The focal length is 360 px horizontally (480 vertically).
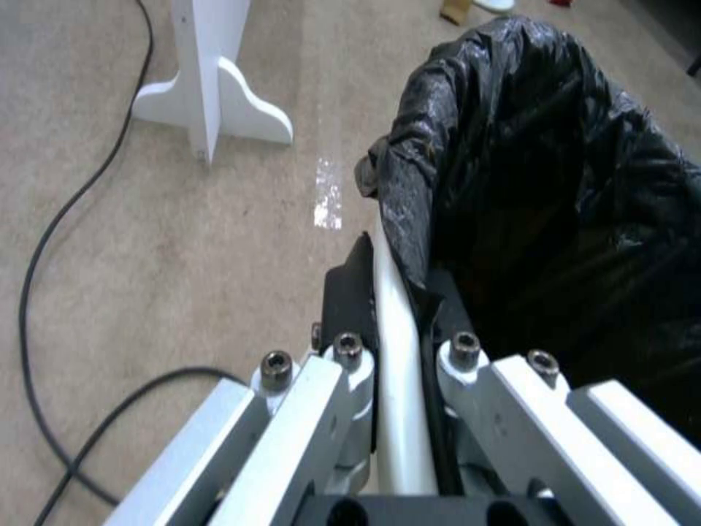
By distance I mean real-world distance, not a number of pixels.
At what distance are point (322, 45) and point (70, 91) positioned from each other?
537mm

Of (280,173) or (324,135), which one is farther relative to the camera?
(324,135)

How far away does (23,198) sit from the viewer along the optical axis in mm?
521

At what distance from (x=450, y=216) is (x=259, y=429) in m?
0.12

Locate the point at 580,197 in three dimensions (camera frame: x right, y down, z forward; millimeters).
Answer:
(123, -26, 189)

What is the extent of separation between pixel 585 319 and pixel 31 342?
1.860 feet

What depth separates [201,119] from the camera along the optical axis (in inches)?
21.23

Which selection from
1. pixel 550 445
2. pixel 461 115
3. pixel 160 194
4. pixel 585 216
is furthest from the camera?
pixel 160 194

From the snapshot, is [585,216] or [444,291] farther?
[585,216]

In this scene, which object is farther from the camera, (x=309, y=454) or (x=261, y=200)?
(x=261, y=200)

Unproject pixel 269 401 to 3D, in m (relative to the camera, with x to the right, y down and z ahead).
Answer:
(-0.019, 0.025, 0.086)

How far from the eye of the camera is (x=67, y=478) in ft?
1.20

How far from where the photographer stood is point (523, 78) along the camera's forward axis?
153mm

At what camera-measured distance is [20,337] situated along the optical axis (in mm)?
422

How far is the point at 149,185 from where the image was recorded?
1.894 ft

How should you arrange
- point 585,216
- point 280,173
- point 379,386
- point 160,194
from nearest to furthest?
point 379,386, point 585,216, point 160,194, point 280,173

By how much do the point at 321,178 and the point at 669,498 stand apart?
62.5 centimetres

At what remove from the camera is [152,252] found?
0.52 m

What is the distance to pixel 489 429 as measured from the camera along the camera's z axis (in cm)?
8.0

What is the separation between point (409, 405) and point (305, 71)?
825mm

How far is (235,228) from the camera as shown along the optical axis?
1.862 ft

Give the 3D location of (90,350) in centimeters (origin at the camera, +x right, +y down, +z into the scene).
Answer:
(-32.1, 8.1, 43.5)

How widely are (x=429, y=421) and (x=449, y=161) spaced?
0.09 m
